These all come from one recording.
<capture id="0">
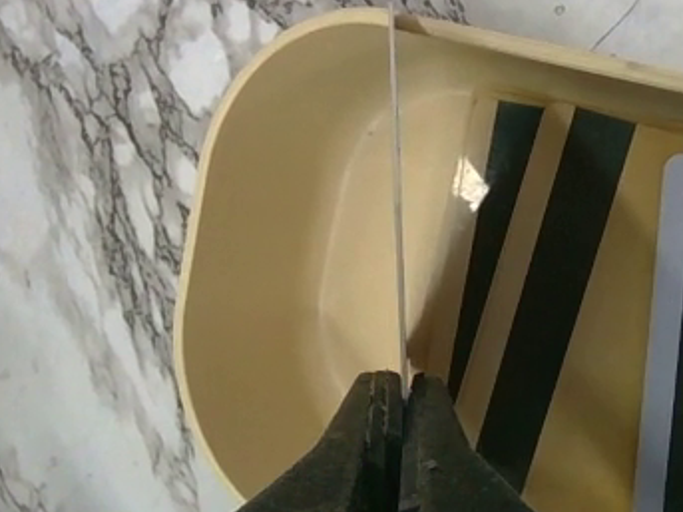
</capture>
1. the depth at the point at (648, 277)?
6.1 inches
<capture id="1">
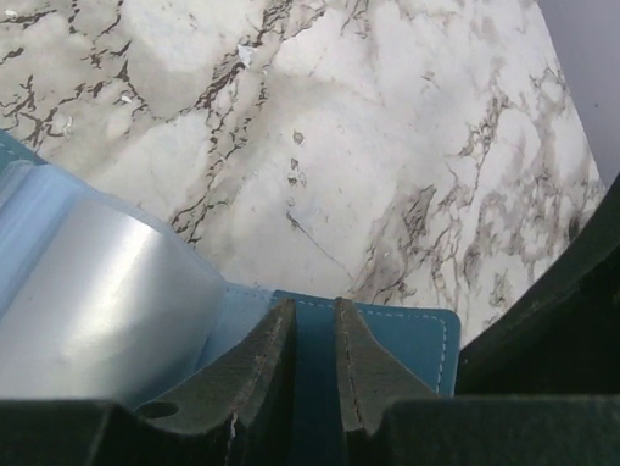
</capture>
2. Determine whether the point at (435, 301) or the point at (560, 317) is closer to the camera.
the point at (560, 317)
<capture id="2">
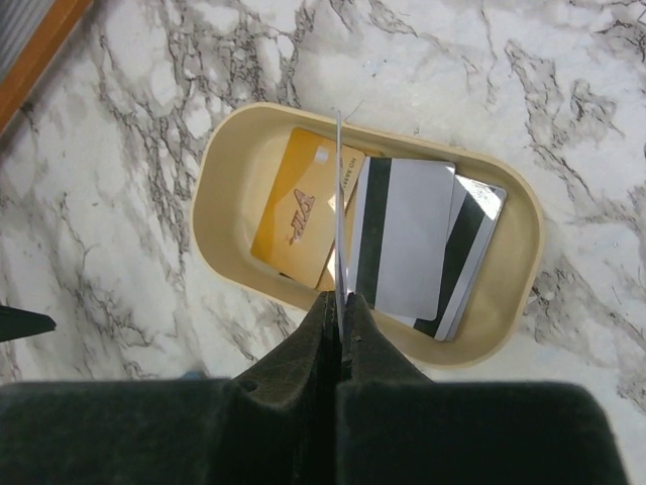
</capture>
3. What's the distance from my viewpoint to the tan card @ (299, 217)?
10.6 inches
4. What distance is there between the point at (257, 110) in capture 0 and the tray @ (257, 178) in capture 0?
0.6 inches
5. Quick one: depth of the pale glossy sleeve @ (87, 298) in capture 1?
5.2 inches
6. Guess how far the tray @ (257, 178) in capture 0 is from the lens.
7.3 inches
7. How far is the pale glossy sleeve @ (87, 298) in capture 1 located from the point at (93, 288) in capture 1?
0.1 inches
